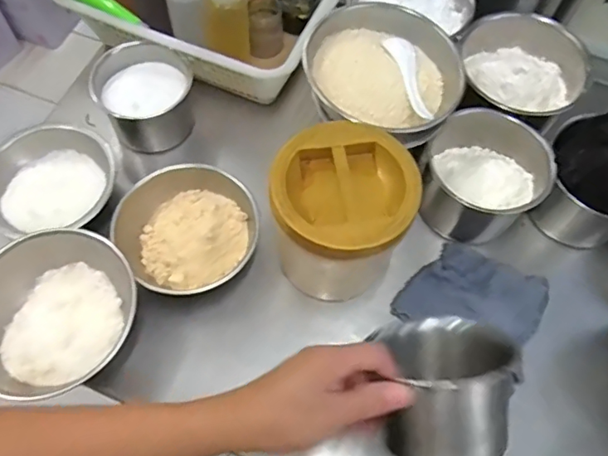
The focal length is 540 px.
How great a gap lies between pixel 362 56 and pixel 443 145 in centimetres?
16.2

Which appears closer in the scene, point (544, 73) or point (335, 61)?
point (335, 61)

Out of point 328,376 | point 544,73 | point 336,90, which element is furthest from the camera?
point 544,73

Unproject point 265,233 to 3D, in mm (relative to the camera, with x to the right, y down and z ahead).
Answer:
(-47, 6, 648)

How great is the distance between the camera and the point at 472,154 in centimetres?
67.0

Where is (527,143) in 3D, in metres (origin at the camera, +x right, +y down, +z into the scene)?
(0.267, -0.101, 0.651)

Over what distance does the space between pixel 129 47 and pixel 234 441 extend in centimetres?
49.5

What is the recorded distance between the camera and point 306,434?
385 mm

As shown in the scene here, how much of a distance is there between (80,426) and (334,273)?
350 mm

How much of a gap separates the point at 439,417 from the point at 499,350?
0.253 feet

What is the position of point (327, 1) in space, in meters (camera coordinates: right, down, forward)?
(0.030, -0.292, 0.691)

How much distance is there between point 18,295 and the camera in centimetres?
57.8

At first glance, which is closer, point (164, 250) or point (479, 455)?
point (479, 455)

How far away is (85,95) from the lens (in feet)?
2.383

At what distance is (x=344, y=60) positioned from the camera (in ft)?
1.937

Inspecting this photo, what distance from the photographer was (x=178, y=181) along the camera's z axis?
25.01 inches

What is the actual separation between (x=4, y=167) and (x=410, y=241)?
497 mm

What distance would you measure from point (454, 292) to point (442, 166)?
0.501ft

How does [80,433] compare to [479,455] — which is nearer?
[80,433]

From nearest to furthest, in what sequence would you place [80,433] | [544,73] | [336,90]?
[80,433] → [336,90] → [544,73]

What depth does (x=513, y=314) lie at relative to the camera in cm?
59.2

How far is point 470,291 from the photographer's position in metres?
0.605

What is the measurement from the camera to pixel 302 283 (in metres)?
0.632
